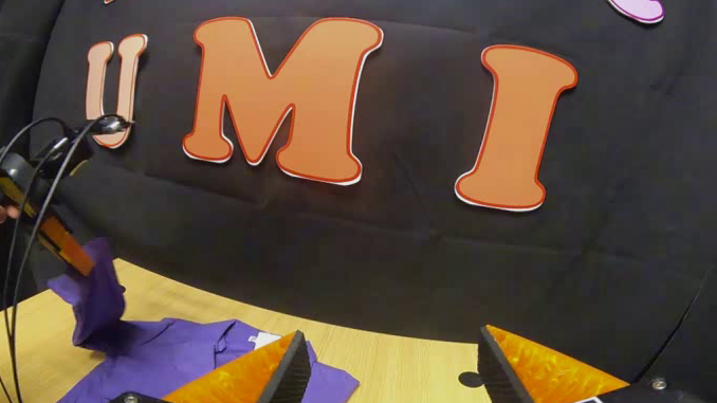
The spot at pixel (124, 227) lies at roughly 0.748 m from the camera.
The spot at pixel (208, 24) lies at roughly 0.512 m from the camera.
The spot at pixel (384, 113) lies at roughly 0.515 m from the camera.
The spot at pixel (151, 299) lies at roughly 0.692 m from the camera.
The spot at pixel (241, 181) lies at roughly 0.609 m from the camera.
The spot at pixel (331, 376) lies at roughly 0.548 m from the camera.
